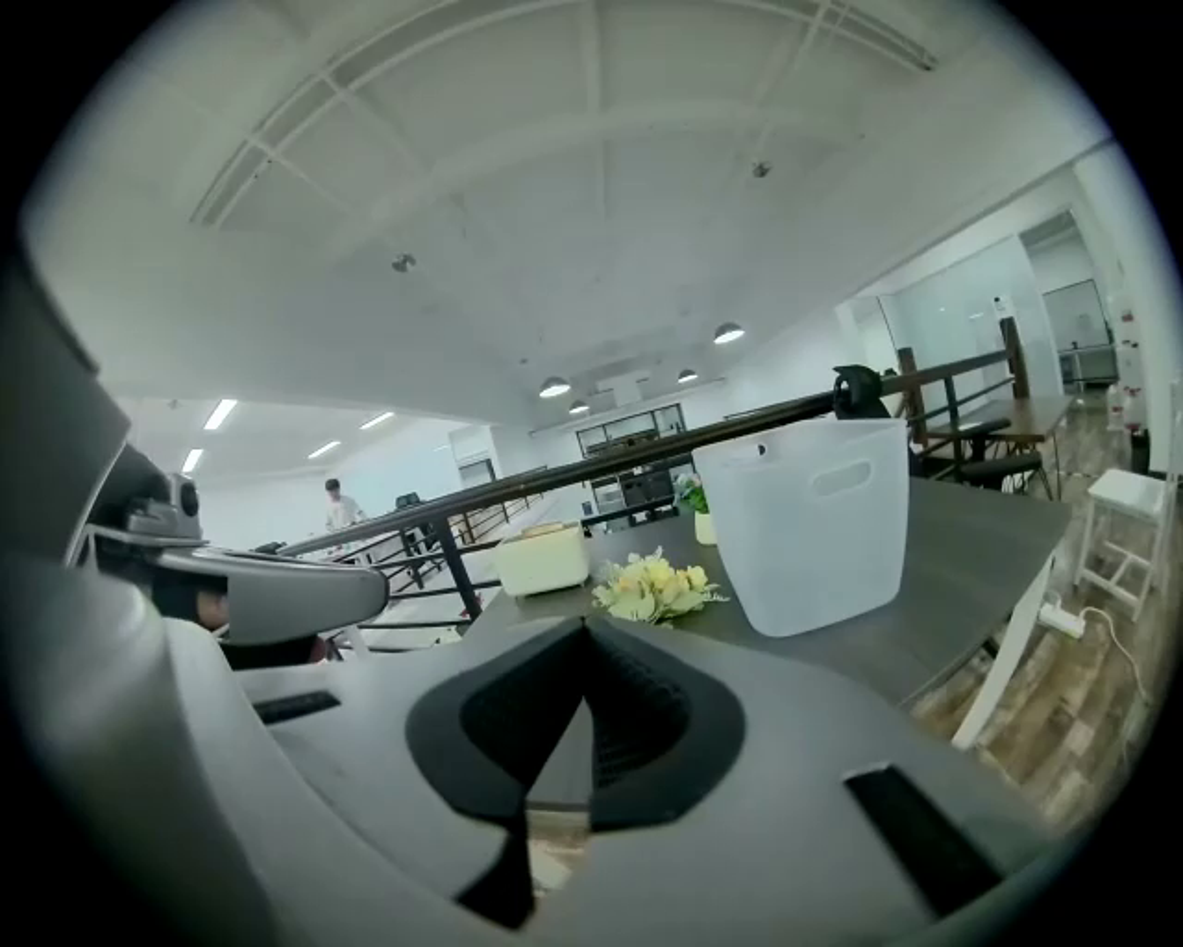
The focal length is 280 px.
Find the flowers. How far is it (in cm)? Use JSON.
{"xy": [653, 585], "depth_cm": 38.3}
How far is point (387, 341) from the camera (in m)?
2.380
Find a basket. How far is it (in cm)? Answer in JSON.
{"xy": [814, 526], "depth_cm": 24.0}
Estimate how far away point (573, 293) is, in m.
3.585
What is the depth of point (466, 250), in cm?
228.0
